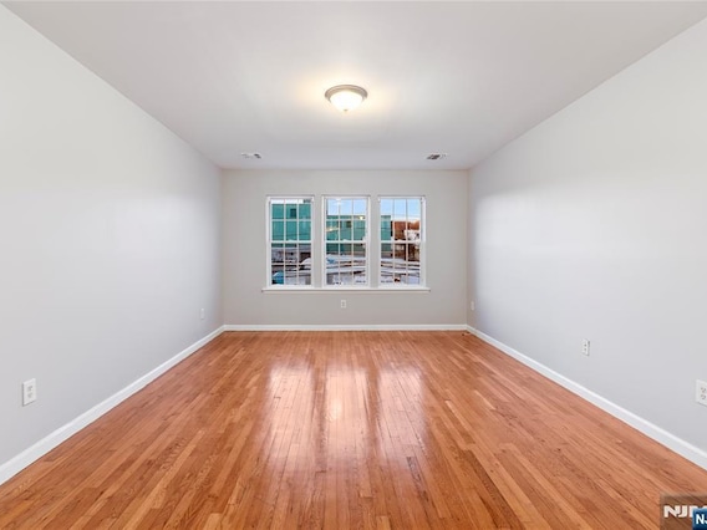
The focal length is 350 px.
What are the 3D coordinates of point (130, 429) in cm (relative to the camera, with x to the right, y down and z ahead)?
(-156, 115, 239)

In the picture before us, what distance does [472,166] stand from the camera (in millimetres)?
5413

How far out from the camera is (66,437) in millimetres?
2239

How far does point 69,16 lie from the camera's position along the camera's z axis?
1913mm

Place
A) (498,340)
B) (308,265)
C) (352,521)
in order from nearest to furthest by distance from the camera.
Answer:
(352,521) → (498,340) → (308,265)

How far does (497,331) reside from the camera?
4.67 metres

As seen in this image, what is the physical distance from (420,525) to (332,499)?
43 cm

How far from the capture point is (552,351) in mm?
3465

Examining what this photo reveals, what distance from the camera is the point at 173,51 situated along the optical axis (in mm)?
2253

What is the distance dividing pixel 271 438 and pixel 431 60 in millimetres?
2765

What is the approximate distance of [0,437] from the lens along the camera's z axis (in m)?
1.80

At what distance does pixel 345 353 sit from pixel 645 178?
3.25 meters

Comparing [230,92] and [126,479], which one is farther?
[230,92]

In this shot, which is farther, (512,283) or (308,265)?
(308,265)

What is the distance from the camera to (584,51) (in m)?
2.37

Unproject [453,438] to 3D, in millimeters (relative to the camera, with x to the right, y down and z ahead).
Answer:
(653, 1138, 2328)

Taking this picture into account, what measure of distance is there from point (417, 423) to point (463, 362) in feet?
5.49

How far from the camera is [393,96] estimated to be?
296 centimetres

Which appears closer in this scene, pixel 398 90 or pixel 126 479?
pixel 126 479

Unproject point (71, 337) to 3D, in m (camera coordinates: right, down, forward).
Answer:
(-1.90, 0.49, 2.30)

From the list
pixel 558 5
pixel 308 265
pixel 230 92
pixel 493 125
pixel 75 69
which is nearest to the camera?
pixel 558 5

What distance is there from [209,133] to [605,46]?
139 inches

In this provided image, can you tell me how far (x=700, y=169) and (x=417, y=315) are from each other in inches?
156
